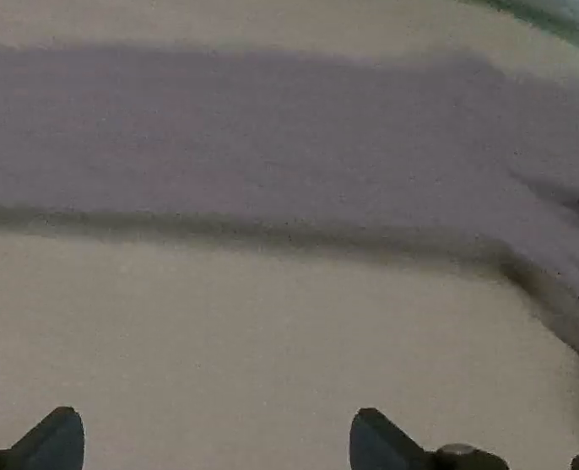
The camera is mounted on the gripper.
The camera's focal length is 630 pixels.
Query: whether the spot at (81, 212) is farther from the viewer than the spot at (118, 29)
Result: No
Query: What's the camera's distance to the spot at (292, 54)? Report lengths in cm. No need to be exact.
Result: Approximately 35 cm
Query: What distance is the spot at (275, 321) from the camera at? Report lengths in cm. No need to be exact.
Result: Approximately 23 cm
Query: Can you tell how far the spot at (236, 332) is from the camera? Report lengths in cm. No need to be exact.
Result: Approximately 22 cm
